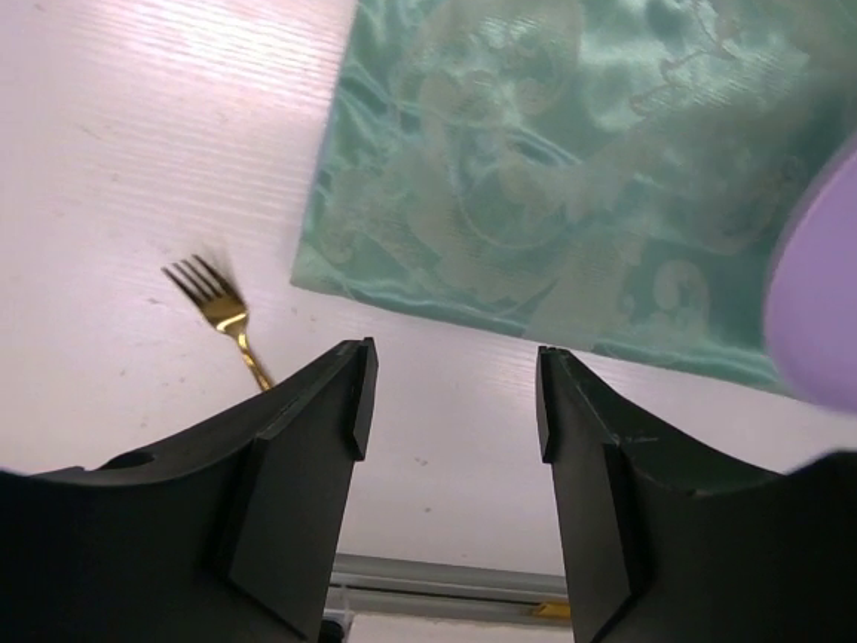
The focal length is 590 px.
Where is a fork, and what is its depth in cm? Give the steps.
Position in the image: (219, 302)
Endpoints: (216, 328), (244, 304)
Size in pixels = √((244 - 216)² + (328 - 304)²) = 37 px
Physical size ≈ 2.1 cm
Distance = focal length · physical size / size in pixels = 590 · 2.1 / 37 = 33.5 cm
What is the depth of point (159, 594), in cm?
6.1
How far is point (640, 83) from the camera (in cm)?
31.9
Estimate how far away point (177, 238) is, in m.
0.313
